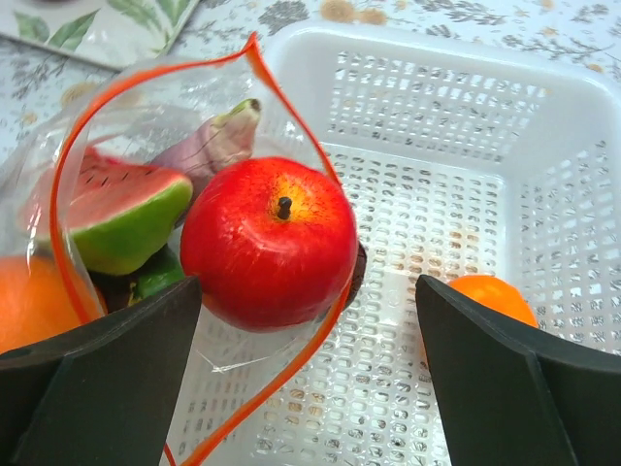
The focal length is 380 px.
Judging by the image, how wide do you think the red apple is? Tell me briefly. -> About 7.0 cm, judging by the image.
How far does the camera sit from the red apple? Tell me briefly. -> It's about 14.0 cm away.
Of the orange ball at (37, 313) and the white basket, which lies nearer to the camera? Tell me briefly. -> I'd say the orange ball.
